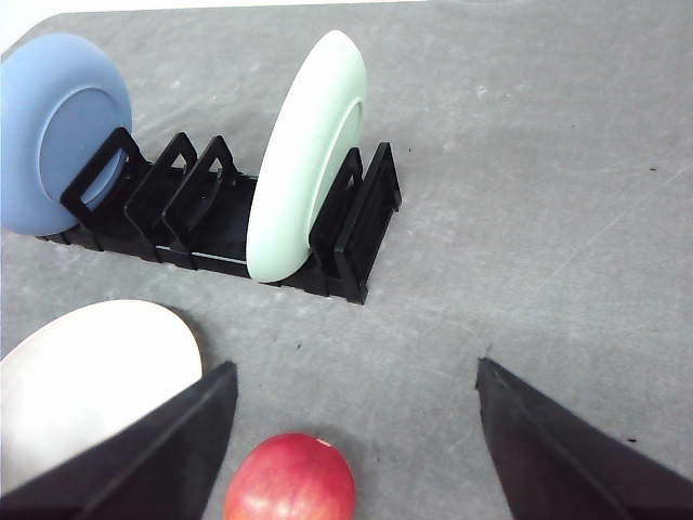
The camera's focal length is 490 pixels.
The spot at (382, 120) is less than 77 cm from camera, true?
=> yes
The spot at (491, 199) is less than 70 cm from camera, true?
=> yes
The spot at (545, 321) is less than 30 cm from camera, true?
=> no
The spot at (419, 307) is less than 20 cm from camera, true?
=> no
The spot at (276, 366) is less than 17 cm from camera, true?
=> no
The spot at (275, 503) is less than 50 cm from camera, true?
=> yes
